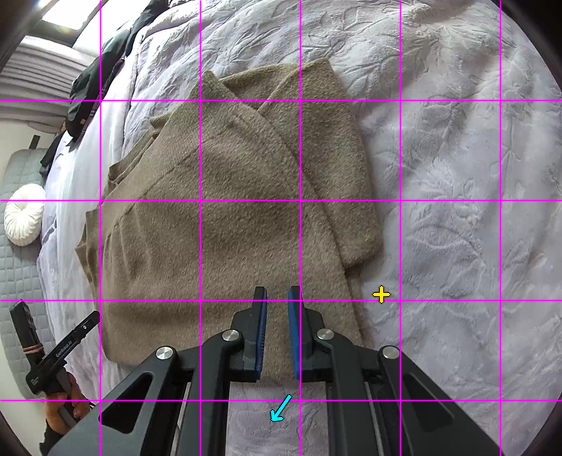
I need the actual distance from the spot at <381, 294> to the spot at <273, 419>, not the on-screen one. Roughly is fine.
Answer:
5in
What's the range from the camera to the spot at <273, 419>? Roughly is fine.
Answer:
5in
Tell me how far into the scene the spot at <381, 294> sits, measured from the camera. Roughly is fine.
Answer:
5in
